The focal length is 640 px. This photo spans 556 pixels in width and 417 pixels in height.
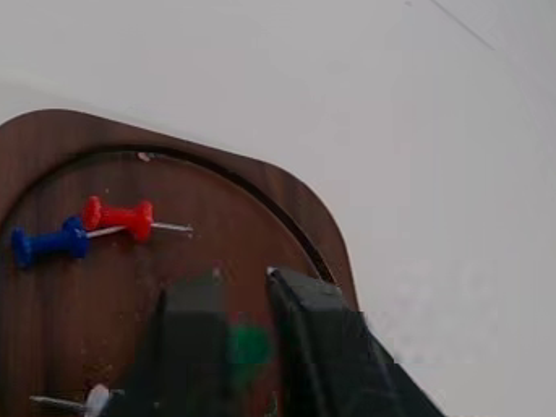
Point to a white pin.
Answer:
[86,406]

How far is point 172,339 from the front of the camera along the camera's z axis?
71 mm

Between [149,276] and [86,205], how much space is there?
0.067ft

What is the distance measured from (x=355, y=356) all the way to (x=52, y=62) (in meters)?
0.12

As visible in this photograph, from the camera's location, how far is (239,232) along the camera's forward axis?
0.16 m

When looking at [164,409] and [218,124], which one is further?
[218,124]

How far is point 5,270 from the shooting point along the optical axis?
4.40 inches

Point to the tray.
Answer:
(130, 349)

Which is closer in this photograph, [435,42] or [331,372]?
[331,372]

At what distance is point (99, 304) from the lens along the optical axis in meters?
0.12

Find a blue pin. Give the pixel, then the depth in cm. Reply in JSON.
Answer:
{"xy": [49, 242], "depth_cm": 11.8}

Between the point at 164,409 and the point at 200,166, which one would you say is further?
the point at 200,166

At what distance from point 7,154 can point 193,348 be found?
73mm

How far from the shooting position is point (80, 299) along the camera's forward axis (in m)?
0.12

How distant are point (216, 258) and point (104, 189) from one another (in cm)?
3.1

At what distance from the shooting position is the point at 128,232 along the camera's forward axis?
134 mm

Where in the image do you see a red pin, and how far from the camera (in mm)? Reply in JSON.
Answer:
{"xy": [124, 218], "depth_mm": 132}

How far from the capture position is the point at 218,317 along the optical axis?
7.5 centimetres

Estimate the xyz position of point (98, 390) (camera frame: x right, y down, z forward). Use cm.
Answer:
(-3.3, 3.4, 11.4)

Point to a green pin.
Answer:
(247, 346)

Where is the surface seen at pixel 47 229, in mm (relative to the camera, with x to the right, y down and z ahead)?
(-46, 4, 122)

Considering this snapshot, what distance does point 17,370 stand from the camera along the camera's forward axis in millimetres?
106
